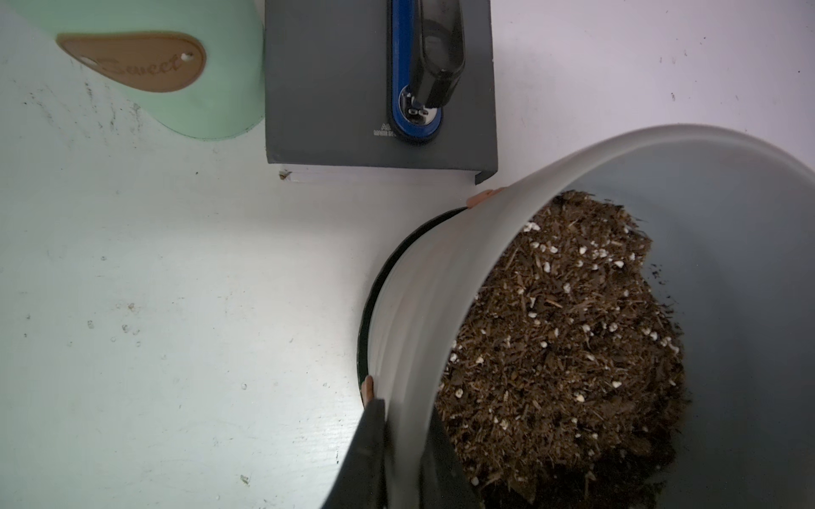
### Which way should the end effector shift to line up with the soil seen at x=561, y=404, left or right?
right

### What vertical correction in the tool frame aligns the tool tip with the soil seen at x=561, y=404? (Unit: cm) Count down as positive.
4.7

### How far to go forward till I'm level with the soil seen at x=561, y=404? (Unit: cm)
3.8

